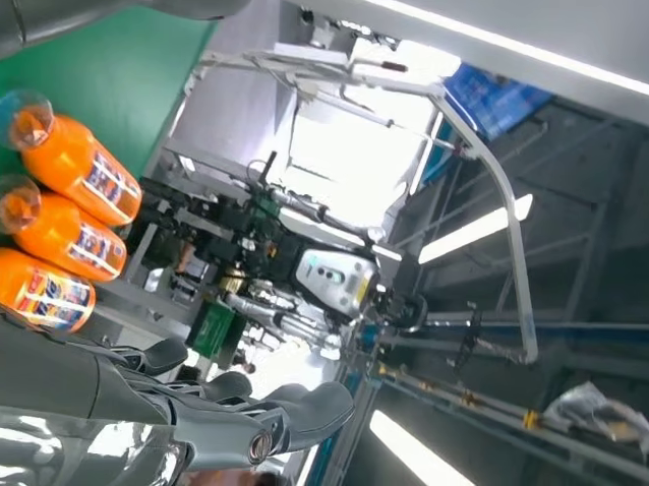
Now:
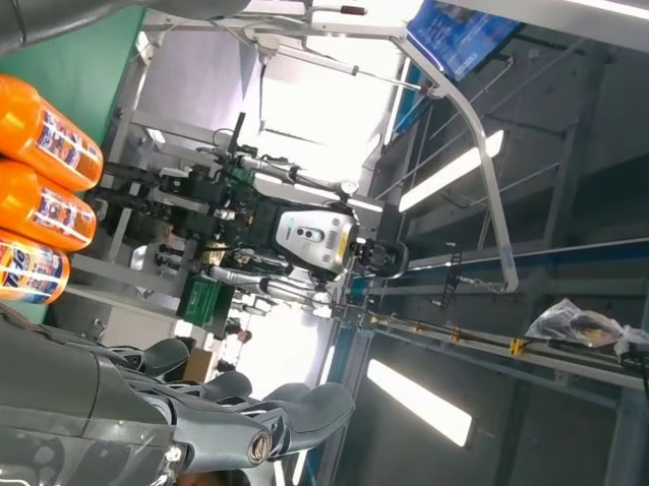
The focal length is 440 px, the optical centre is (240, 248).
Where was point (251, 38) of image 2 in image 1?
[292, 82]
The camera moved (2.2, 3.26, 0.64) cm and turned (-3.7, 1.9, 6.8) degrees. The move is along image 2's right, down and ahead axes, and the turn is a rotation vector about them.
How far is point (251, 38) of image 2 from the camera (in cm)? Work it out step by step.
Match in image 1: (292, 82)
Lens distortion: small
Corrected for the turn = (292, 82) rotated by (3.7, -1.9, -6.8) degrees = (256, 45)
Disparity in y = 45 - 38 = 7 px, too small to triangulate
Depth ≈ 218.6 cm
